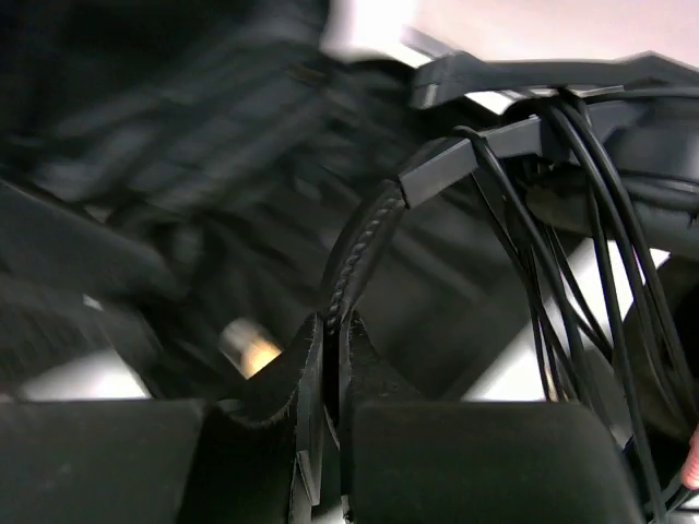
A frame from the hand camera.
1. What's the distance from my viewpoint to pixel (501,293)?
0.42 m
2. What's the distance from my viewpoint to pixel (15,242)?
0.17 m
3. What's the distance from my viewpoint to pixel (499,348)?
0.38 m
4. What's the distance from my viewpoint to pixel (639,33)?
0.46 m
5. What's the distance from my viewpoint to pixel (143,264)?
0.20 m
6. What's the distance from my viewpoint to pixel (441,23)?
0.66 m
